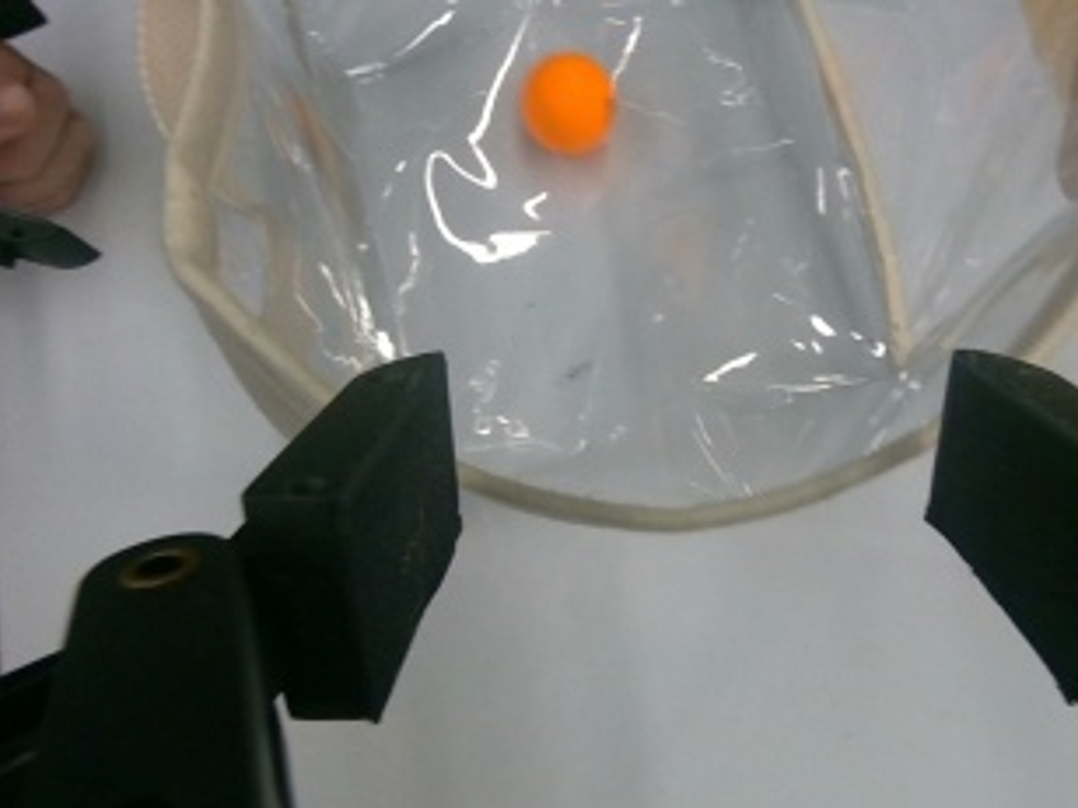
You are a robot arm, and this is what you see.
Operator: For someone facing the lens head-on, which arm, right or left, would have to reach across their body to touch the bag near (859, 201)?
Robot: right
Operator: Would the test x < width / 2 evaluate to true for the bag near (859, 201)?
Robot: no
